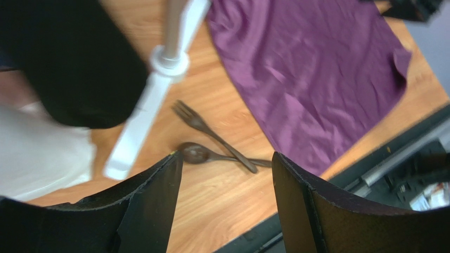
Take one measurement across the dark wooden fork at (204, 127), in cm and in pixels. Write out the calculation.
Real span ≈ 16.0 cm
Edge pixels: (173, 104), (255, 166)
Span in pixels = sqrt((255 - 173)^2 + (166 - 104)^2) = 103 px
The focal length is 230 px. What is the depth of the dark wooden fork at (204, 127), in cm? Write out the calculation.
Distance = focal length * real span / span in pixels = 230 * 16.0 / 103 = 35.7 cm
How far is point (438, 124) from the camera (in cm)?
54.1
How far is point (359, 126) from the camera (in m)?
0.462
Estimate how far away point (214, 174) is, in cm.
34.7
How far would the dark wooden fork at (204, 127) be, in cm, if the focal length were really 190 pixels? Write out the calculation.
Distance = focal length * real span / span in pixels = 190 * 16.0 / 103 = 29.5 cm
